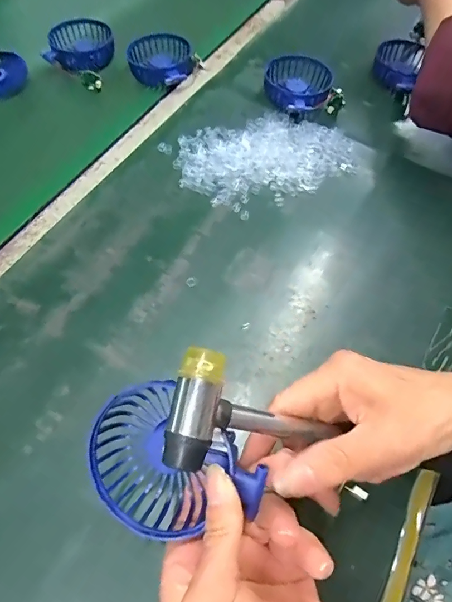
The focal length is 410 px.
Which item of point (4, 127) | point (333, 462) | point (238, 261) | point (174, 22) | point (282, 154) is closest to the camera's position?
point (333, 462)

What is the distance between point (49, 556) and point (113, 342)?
0.529 feet

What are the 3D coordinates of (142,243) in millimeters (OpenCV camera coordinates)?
(-85, -59, 425)

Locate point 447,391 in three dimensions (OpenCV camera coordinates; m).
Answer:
(0.121, 0.049, 0.225)

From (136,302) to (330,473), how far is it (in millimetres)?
240

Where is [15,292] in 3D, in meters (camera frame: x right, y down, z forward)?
(-0.194, -0.008, 0.383)

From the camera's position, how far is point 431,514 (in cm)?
36.3

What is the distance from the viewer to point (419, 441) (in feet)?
0.69

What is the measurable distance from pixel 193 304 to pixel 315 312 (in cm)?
11.5

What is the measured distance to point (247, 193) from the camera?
0.46m

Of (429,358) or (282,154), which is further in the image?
(282,154)

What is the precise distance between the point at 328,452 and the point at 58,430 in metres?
0.22

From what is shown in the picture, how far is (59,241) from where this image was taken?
0.42 m

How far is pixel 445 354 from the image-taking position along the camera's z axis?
0.37m

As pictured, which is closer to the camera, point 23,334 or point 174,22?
point 23,334

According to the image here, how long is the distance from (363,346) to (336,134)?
28.4cm

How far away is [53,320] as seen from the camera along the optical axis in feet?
1.23

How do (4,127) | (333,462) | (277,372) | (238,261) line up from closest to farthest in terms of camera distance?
(333,462) < (277,372) < (238,261) < (4,127)

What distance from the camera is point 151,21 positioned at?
1.61 meters

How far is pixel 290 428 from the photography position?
0.769 ft

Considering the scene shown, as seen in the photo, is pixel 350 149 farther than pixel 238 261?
Yes

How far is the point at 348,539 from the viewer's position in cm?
30.1

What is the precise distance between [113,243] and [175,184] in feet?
0.33
